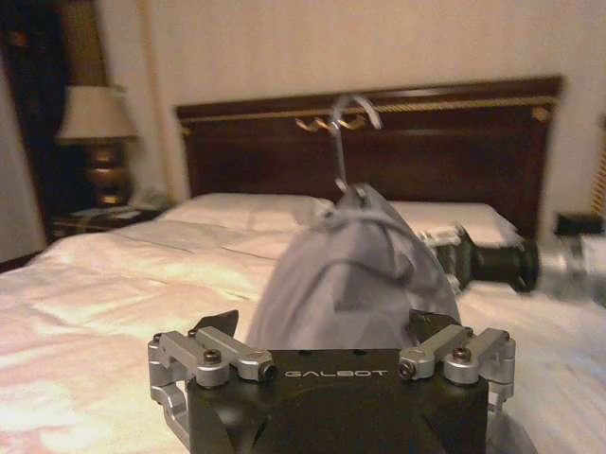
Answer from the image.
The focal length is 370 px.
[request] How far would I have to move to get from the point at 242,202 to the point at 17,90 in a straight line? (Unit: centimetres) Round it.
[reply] 236 cm
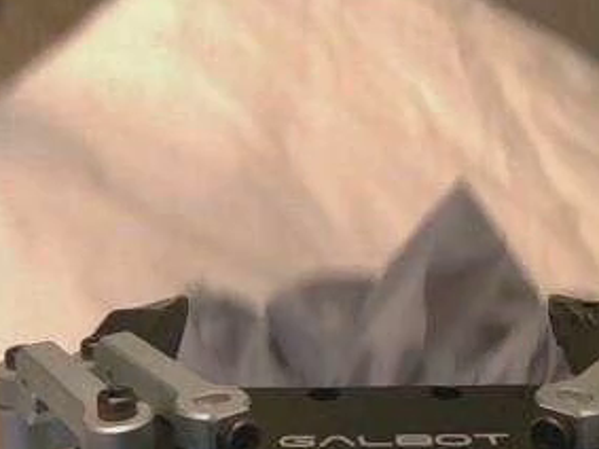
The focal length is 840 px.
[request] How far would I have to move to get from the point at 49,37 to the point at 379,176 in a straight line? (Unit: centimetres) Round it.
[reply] 172 cm
